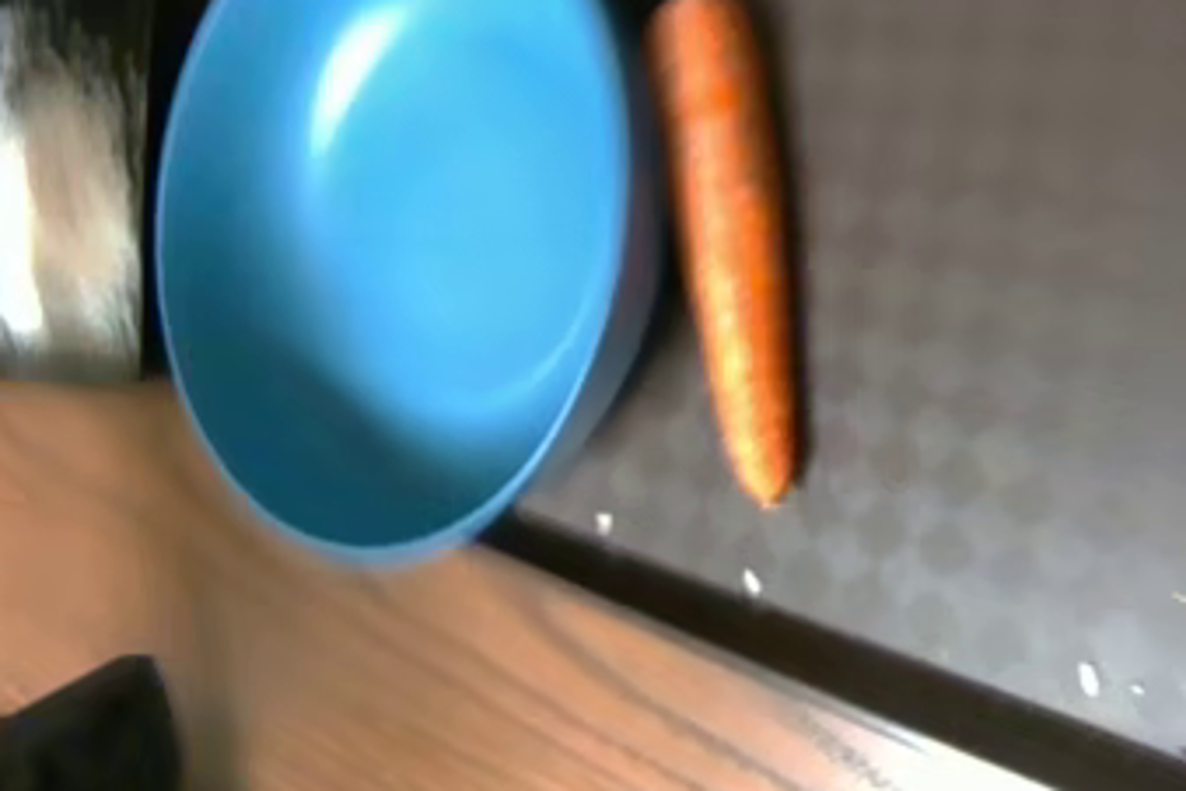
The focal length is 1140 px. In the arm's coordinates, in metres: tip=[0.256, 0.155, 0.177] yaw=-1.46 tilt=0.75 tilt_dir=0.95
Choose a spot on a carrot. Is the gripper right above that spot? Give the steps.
Carrot: at (701, 36)
Spot straight below the gripper: (1174, 529)
Error right in the picture ≈ -0.108 m
Error up in the picture ≈ 0.122 m
Picture right, in the arm's axes = (cos(yaw), sin(yaw)) = (cos(-1.46), sin(-1.46)) = (0.111, -0.994)
Picture up, in the arm's axes = (-sin(yaw), cos(yaw)) = (0.994, 0.111)
Move = error right × picture right + error up × picture up = -0.108 × (0.111, -0.994) + 0.122 × (0.994, 0.111) = (0.109, 0.121) m
Goal = tip + move = (0.256, 0.155) + (0.109, 0.121) = (0.365, 0.276) m
Length of the move = √(0.109² + 0.121²) = 0.163 m
Lined up (within 0.02 m)? 0.163 ≥ 0.02, so no
